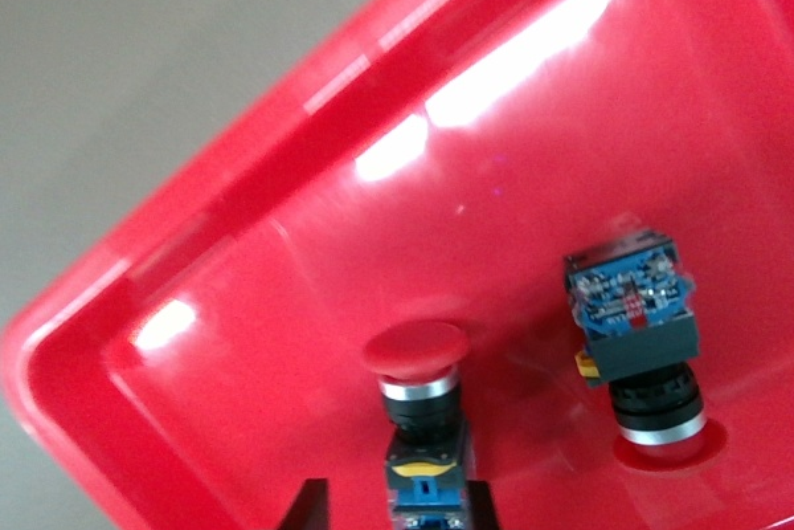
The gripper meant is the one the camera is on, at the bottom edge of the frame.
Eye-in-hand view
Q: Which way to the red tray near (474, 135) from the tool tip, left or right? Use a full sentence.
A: With the gripper as reference, the red tray near (474, 135) sits to the right.
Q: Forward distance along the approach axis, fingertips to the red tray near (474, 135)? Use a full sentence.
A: The fingertips would come level with the red tray near (474, 135) after a forward move of 1.8 cm.
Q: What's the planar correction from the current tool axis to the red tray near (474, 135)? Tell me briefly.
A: You'd move 2.6 cm to the right and 12.1 cm up.
